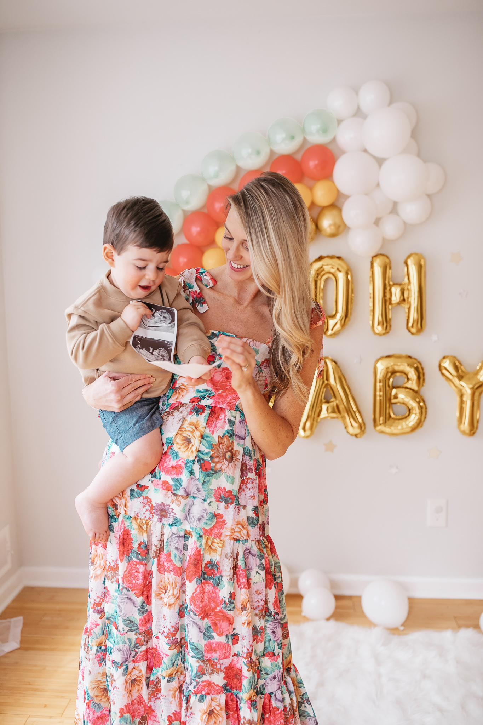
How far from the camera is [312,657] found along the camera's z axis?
2189 mm

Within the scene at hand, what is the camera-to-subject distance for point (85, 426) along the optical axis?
2.68 m

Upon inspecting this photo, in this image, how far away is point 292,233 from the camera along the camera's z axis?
139cm

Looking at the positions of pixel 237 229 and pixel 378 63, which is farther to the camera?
pixel 378 63

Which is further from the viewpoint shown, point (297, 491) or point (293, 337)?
point (297, 491)

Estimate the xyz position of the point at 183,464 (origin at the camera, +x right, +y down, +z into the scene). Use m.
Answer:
(-0.14, 0.25, 1.35)

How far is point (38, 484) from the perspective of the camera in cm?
274

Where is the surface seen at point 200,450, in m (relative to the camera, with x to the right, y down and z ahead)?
(-0.10, 0.22, 1.36)

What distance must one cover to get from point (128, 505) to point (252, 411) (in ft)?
1.32

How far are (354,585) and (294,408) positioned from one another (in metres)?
1.62

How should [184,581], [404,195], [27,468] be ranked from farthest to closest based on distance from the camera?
[27,468]
[404,195]
[184,581]

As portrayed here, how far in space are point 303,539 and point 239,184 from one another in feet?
5.68

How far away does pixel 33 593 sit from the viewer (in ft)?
8.86

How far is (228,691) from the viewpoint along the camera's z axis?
1.39 meters

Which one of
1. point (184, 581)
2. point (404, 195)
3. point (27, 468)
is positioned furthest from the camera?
point (27, 468)

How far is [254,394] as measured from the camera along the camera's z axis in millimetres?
1321

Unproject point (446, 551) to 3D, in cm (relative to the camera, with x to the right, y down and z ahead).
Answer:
(100, 93, 265)

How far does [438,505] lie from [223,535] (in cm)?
164

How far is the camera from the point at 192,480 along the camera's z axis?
135 cm

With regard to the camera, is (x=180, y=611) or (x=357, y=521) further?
(x=357, y=521)

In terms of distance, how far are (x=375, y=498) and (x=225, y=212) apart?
1.73 meters

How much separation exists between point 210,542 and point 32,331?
1.70 meters

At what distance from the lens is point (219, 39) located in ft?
7.83
